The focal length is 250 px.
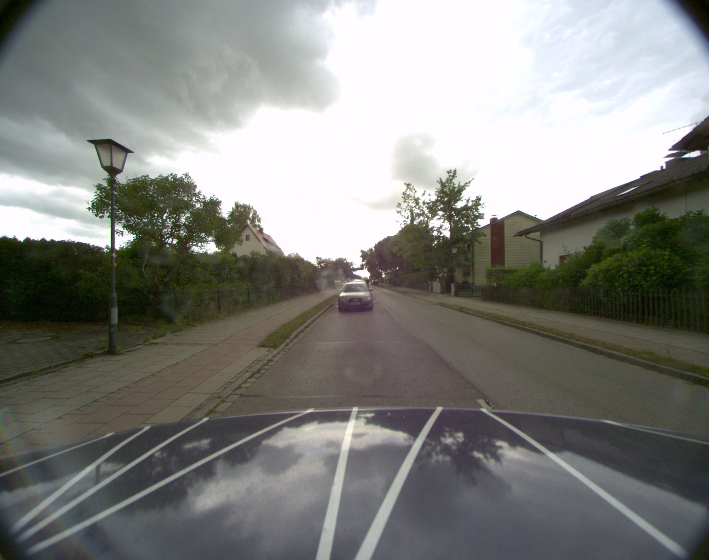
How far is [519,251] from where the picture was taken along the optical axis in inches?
1071

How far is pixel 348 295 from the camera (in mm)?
12391

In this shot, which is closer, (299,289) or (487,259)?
(299,289)

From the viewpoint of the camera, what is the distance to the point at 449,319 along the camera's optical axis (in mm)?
10122

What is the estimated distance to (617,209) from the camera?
11150 mm

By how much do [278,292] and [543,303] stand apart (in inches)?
583

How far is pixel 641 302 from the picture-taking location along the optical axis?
7371 millimetres

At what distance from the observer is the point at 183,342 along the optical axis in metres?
6.36

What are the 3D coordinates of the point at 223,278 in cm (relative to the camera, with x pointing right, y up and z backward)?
(-632, 22, -1189)

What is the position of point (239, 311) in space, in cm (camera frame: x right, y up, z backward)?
(-499, -125, -1069)

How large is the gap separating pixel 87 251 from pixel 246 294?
218 inches

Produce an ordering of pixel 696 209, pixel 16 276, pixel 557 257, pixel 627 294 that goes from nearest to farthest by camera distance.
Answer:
pixel 627 294 < pixel 16 276 < pixel 696 209 < pixel 557 257

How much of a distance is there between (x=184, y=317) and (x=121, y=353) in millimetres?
2916

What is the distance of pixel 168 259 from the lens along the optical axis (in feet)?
31.0

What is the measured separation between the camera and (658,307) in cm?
685

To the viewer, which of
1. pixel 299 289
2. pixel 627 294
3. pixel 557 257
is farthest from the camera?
pixel 299 289

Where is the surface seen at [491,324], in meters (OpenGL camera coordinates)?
(4.83, -1.48, -8.89)

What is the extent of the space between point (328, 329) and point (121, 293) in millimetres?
6387

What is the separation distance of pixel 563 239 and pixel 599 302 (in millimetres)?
9165

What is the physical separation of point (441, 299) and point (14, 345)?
792 inches

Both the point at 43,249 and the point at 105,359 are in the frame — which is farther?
the point at 43,249

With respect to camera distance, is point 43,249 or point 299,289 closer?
point 43,249

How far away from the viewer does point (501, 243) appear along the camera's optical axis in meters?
27.3
